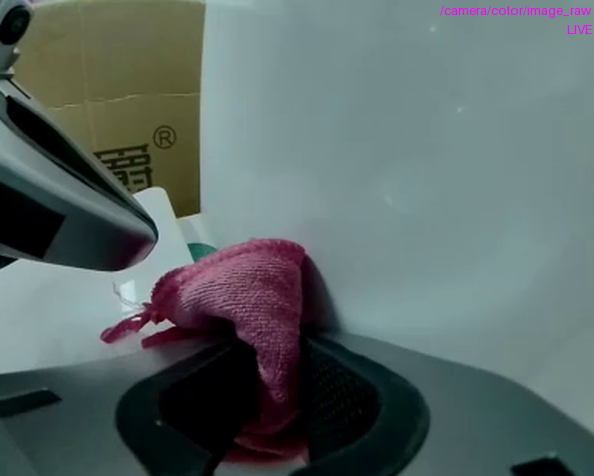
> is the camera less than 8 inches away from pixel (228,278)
Yes.
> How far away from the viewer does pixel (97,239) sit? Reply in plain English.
Looking through the camera, pixel (97,239) is about 2.6 inches away.
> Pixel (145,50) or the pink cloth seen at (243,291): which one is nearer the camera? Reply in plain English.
Looking at pixel (145,50) and the pink cloth seen at (243,291), what sits nearer the lens is the pink cloth seen at (243,291).
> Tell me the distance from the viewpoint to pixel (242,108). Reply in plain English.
Pixel (242,108) appears at a camera distance of 4.8 inches.
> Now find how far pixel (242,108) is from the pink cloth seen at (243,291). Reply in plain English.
The straight-line distance between the pink cloth seen at (243,291) and pixel (242,108) is 4.1 inches.
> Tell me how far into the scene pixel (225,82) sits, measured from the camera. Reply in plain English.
The camera sees pixel (225,82) at a depth of 5.3 inches.
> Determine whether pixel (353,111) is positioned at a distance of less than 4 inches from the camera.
Yes.
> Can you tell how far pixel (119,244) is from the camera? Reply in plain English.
Seen from the camera, pixel (119,244) lies at a depth of 3.0 inches.
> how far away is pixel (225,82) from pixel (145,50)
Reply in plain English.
The vector from pixel (145,50) to pixel (225,82) has a length of 7.4 inches.
